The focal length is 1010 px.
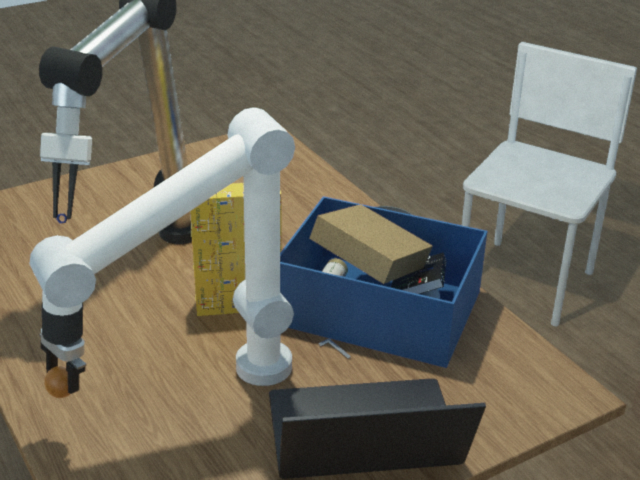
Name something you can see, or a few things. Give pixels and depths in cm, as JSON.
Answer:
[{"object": "laptop", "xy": [369, 430], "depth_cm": 175.8}]

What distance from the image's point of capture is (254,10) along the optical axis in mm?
6214

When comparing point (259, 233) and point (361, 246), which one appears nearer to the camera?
point (259, 233)

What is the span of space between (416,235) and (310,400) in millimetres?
526

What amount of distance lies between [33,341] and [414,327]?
0.828 m

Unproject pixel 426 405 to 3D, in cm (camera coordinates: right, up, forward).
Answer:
(21.4, -33.3, 203.0)

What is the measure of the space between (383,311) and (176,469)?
547 mm

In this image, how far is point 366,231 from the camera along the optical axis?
7.222 feet

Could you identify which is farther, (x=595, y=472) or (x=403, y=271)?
(x=595, y=472)

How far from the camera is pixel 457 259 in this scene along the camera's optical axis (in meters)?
2.353

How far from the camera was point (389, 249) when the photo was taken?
2.153m

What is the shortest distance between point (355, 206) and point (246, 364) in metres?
0.467

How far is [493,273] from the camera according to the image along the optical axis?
3.877 meters

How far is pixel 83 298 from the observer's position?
1.765 meters

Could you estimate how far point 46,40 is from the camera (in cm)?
575.5

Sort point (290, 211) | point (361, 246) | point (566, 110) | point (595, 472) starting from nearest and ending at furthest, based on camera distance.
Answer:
point (361, 246), point (290, 211), point (595, 472), point (566, 110)

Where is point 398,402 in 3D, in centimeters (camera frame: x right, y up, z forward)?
(15.9, -32.8, 203.6)

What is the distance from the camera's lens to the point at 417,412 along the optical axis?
1.725 m
